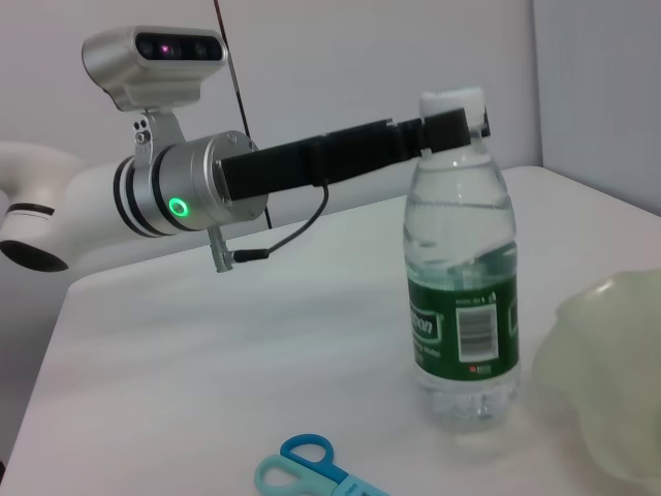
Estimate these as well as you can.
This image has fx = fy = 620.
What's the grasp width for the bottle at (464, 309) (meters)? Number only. 0.057
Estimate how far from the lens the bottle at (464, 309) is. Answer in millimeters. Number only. 322
